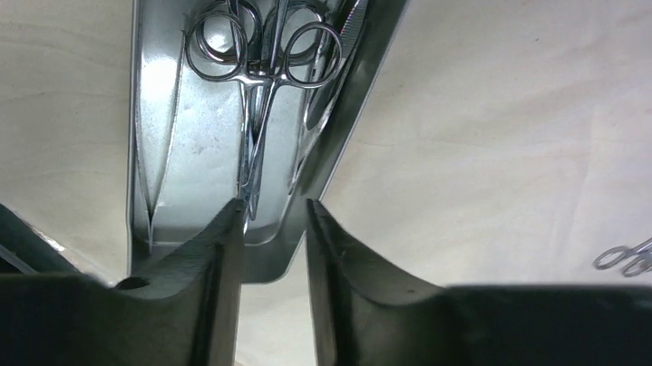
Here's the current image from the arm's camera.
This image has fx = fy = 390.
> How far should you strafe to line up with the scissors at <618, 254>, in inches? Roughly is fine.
13 right
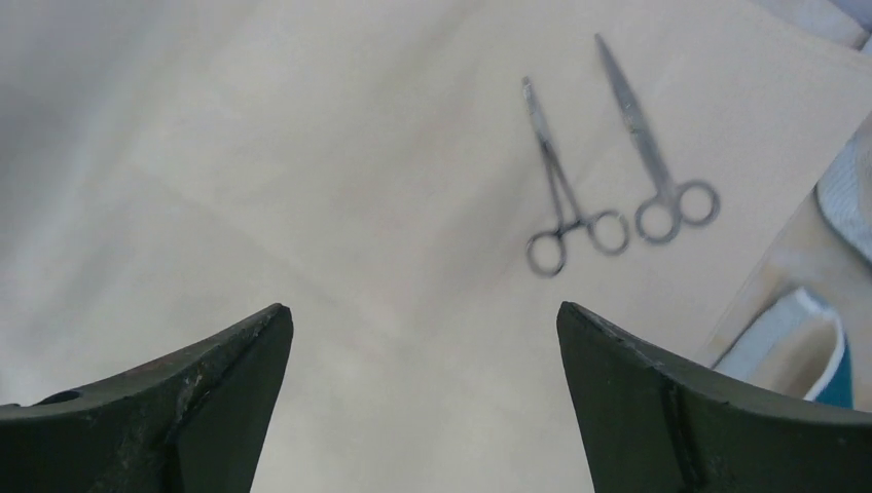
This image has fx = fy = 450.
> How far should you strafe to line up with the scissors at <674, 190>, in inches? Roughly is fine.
6 right
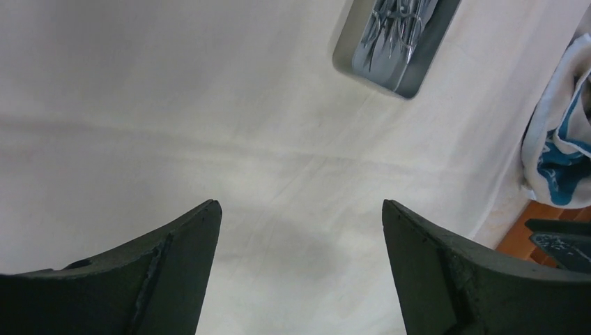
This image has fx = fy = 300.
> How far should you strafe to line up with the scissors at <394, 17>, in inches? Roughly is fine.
3 right
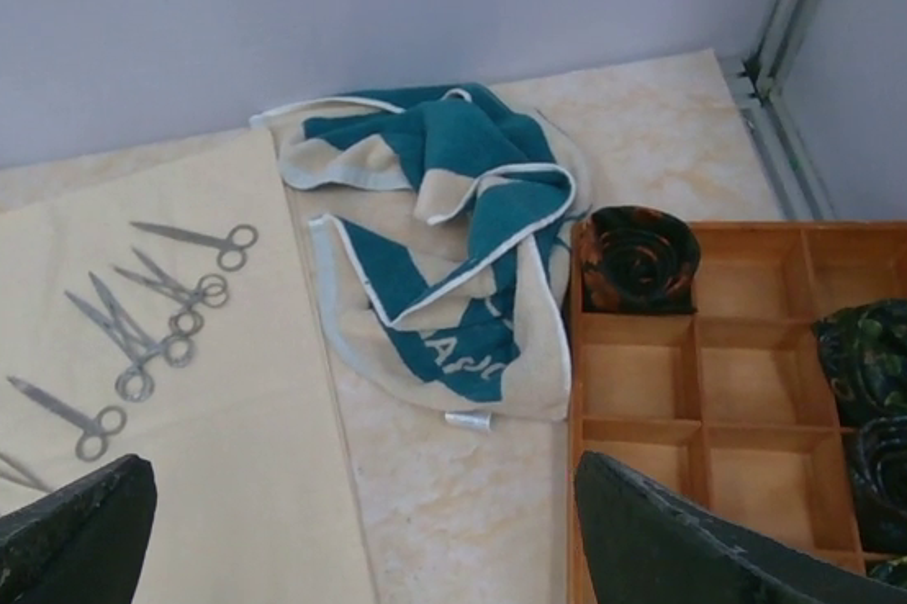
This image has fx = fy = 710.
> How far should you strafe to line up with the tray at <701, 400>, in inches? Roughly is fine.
9 right
